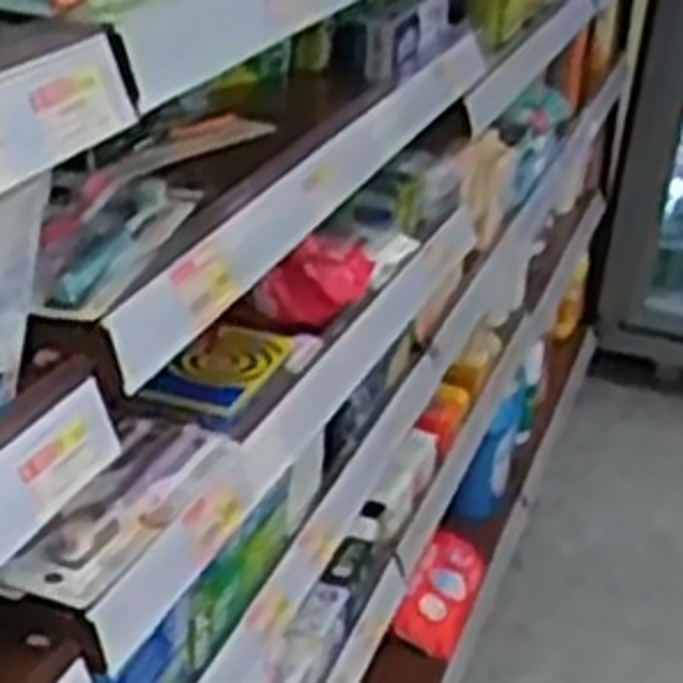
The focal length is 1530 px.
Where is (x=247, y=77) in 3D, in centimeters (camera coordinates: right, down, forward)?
(-7.7, -21.6, 128.1)

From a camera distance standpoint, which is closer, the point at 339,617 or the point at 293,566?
the point at 293,566

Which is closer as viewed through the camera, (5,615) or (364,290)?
(5,615)

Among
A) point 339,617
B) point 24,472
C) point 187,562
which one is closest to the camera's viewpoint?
point 24,472

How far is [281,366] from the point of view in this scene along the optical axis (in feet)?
3.95

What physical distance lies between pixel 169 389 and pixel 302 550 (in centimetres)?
30.3

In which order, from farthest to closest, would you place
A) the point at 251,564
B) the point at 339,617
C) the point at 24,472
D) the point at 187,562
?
the point at 339,617
the point at 251,564
the point at 187,562
the point at 24,472

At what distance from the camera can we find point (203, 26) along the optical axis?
0.82 metres

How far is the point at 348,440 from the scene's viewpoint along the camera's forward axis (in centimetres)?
144.3

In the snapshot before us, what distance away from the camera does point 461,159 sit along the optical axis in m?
1.69

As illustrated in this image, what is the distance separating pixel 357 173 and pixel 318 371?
16.4 centimetres

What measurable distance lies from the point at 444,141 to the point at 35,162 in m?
1.03

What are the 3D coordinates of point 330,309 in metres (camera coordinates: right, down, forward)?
(-0.010, -0.026, 1.289)

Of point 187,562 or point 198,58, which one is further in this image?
point 187,562

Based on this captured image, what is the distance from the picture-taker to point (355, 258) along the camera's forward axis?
134.9 cm

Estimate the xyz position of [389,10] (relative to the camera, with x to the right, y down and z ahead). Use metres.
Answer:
(0.044, -0.300, 1.423)

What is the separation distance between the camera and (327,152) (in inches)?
46.84

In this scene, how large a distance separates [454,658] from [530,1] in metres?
1.04

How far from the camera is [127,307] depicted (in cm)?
82.7

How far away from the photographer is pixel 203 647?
112.9 centimetres

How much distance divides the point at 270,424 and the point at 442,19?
546 millimetres

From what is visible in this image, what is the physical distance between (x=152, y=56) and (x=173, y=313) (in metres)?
0.17

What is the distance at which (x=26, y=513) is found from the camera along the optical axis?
28.38 inches
